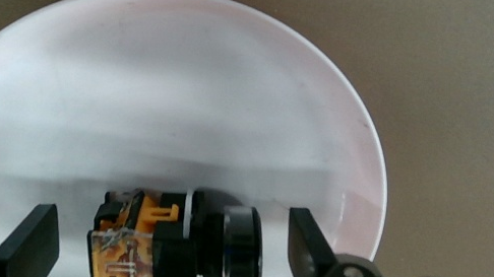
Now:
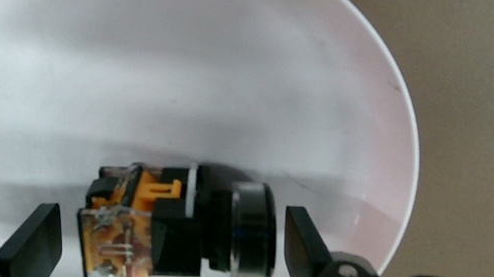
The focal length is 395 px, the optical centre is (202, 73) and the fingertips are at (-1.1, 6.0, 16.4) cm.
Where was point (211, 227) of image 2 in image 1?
[205, 246]
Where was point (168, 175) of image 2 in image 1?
[167, 199]
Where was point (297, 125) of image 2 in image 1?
[281, 155]
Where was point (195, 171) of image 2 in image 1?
[191, 197]
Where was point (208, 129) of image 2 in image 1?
[203, 158]
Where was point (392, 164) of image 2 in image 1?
[365, 189]
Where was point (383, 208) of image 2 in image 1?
[358, 228]
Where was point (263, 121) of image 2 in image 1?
[252, 152]
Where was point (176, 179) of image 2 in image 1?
[174, 203]
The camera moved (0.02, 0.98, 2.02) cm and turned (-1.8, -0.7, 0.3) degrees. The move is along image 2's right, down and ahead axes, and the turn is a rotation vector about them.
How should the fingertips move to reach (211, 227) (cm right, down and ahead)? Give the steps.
Match in image 1: (205, 246)
Lens distortion: small
With the camera's turn undone = (205, 246) rotated by (1.8, 0.7, -0.3) degrees = (211, 231)
Parallax in y = 231 - 227 = 4 px, too small to triangulate
Estimated depth ≈ 13.0 cm
Right of the camera = (x - centre x) · depth / focal length = (211 - 202) · 13.0 / 395 = 0.3 cm
Down from the camera = (y - centre y) · depth / focal length = (227 - 73) · 13.0 / 395 = 5.1 cm
Offset = (right, down, depth) - fingertips = (0.3, 5.1, 13.0) - (-1.1, 6.0, 16.4) = (1.4, -0.9, -3.4) cm
Would closing now pinch that exact spot? maybe
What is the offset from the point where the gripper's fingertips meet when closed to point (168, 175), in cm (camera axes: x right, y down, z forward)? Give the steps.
Match in image 1: (167, 199)
Lens distortion: small
With the camera's turn undone = (167, 199) rotated by (1.8, 0.7, -0.3) degrees = (173, 186)
Parallax in y = 186 - 175 = 11 px
Pixels from centre = 186 - 73 = 113 px
Depth = (focal length · move down - pixels from centre · move ahead) / parallax = (395 · 0.98 - 113 · 2.02) / 11 = (387.1 - 228.26) / 11 = 158.84 / 11 = 14.4 cm
Right of the camera = (x - centre x) · depth / focal length = (168 - 202) · 14.4 / 395 = -1.2 cm
Down from the camera = (y - centre y) · depth / focal length = (175 - 73) · 14.4 / 395 = 3.7 cm
Offset = (right, down, depth) - fingertips = (-1.2, 3.7, 14.4) - (-1.1, 6.0, 16.4) = (-0.1, -2.3, -2.0) cm
Would closing now pinch that exact spot? no
